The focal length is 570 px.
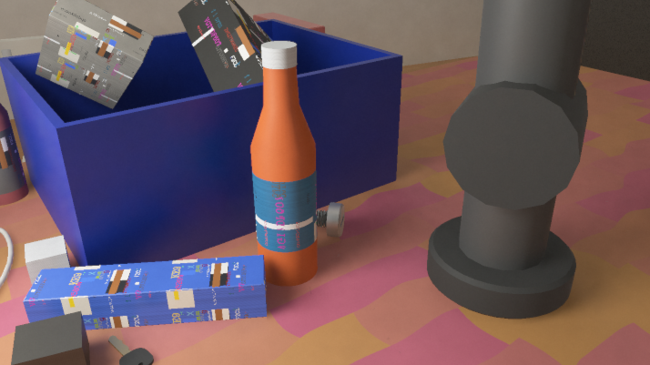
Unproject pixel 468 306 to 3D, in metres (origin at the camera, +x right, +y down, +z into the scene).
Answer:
(0.131, 0.113, 0.519)

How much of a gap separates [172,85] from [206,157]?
0.992 ft

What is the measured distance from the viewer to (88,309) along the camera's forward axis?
19.35 inches

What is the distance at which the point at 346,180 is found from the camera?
70.7 centimetres

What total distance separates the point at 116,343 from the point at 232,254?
0.160m

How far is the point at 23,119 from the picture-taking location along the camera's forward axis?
651 millimetres

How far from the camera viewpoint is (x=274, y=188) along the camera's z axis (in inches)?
20.06

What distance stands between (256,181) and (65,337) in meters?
0.202

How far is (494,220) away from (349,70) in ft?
0.811

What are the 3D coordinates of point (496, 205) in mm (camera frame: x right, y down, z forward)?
(144, 19, 478)

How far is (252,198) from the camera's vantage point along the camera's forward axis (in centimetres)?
62.9

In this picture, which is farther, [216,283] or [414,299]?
[414,299]

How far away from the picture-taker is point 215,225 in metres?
0.612

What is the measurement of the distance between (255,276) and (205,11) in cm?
34.5

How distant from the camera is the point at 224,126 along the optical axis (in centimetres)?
57.4

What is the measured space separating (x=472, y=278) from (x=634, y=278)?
0.601 feet

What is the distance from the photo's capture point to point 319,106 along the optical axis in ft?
2.093

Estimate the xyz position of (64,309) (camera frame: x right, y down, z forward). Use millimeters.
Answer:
(-226, 110, 489)

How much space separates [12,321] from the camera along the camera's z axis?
51.3 cm
